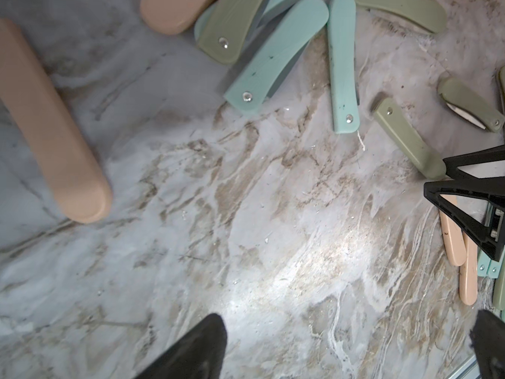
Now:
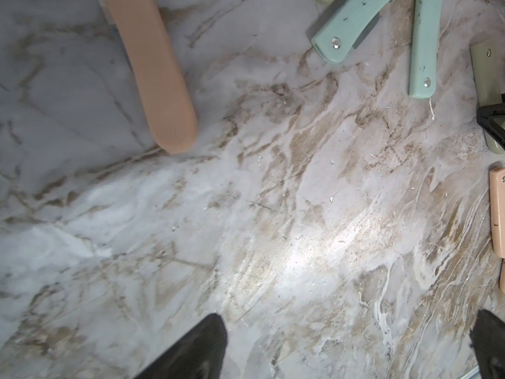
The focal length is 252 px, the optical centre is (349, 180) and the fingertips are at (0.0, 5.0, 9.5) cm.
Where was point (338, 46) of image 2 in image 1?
[250, 98]
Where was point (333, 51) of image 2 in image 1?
[245, 104]
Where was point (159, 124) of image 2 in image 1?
[66, 200]
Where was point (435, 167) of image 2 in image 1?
[373, 194]
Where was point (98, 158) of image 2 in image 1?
[8, 237]
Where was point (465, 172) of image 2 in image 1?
[405, 194]
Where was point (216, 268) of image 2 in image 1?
[151, 325]
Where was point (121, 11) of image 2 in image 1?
[14, 99]
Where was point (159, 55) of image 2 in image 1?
[60, 135]
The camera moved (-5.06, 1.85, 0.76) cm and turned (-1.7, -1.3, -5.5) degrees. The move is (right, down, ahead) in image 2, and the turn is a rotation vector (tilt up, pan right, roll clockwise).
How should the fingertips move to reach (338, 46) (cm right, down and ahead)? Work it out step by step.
In image 1: (250, 98)
Lens distortion: small
With the camera's turn undone = (250, 98) rotated by (1.7, 1.3, 5.5) degrees = (264, 81)
Parallax in x = 264 - 338 = -74 px
Pixels from centre = 264 - 349 = -85 px
Depth = (focal length * move right - pixels from centre * move ahead) / parallax = (252 * (-5.06) - (-85) * 0.76) / (-74) = (-1275.12 - (-64.6)) / (-74) = -1210.52 / (-74) = 16.4 cm
Right of the camera: about -0.7 cm
Down from the camera: about -8.2 cm
From the fingertips = (right, down, depth) - fingertips = (-0.7, -8.2, 16.4) - (0.0, 5.0, 9.5) = (-0.7, -13.2, 6.9) cm
If I closed now, would that point be between the fingertips? no
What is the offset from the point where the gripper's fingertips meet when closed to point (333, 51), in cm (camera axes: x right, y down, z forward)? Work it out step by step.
In image 1: (245, 104)
Lens distortion: small
With the camera's turn undone = (245, 104) rotated by (1.7, 1.3, 5.5) degrees = (259, 87)
Parallax in x = 259 - 333 = -74 px
Pixels from centre = 259 - 349 = -90 px
Depth = (focal length * move right - pixels from centre * move ahead) / parallax = (252 * (-5.06) - (-90) * 0.76) / (-74) = (-1275.12 - (-68.4)) / (-74) = -1206.72 / (-74) = 16.3 cm
Right of the camera: about -1.0 cm
Down from the camera: about -7.9 cm
From the fingertips = (right, down, depth) - fingertips = (-1.0, -7.9, 16.3) - (0.0, 5.0, 9.5) = (-1.0, -12.9, 6.8) cm
If I closed now, would that point be between the fingertips? no
